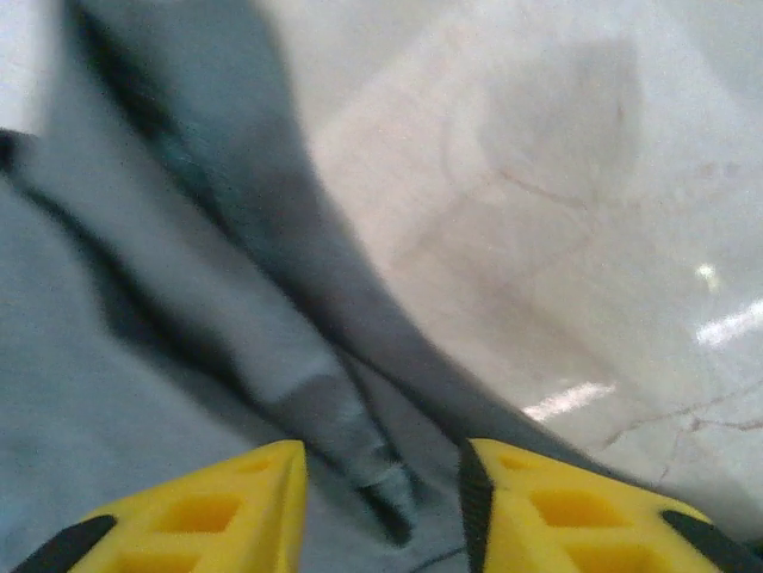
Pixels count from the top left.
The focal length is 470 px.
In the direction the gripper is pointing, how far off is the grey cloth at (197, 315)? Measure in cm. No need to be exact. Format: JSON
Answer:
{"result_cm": 3}
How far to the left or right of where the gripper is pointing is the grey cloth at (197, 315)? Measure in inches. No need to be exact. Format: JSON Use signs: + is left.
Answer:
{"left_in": 2}
